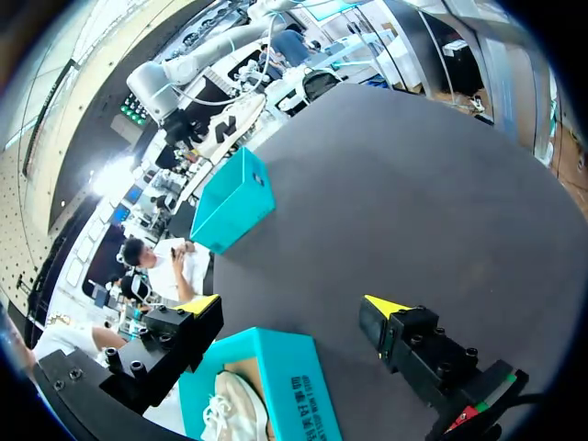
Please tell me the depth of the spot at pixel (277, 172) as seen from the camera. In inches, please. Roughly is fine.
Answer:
30 inches, roughly.
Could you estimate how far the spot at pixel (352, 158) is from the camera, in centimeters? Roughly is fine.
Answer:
Looks like 51 centimeters.
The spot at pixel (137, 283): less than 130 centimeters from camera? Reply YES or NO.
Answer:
NO
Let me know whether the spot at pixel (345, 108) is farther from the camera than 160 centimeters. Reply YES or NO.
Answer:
NO
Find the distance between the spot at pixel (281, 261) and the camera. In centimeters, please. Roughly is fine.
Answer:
I'd say 48 centimeters.
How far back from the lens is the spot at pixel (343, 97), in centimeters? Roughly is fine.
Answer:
About 77 centimeters from the camera.
